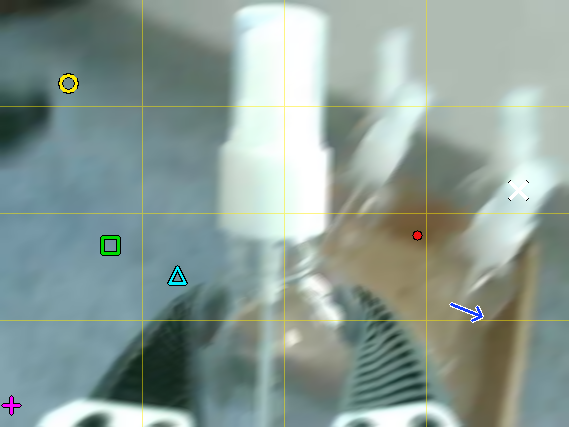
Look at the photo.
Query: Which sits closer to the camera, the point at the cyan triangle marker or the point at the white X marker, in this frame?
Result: point at the white X marker
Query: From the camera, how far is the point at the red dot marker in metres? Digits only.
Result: 0.322
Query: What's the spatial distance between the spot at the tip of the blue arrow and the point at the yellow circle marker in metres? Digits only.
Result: 0.477
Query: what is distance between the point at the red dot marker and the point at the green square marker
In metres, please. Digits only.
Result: 0.240
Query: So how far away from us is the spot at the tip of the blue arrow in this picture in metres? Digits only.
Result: 0.283
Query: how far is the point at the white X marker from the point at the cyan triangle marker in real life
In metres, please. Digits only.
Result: 0.223
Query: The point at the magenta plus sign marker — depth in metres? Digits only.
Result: 0.225
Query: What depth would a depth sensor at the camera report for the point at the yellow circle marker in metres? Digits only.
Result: 0.455
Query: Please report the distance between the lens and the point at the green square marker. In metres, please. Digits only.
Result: 0.305
